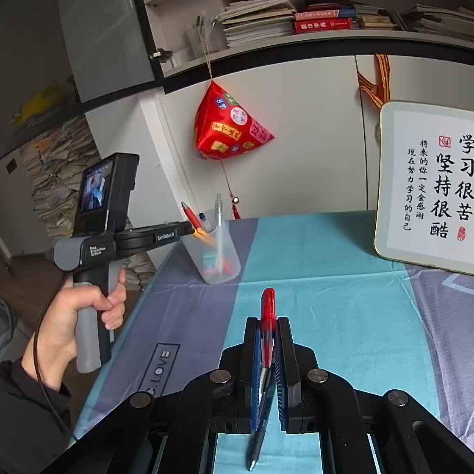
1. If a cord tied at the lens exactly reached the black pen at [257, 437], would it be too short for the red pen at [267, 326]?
no
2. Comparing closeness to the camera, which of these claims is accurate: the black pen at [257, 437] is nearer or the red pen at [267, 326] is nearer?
the red pen is nearer
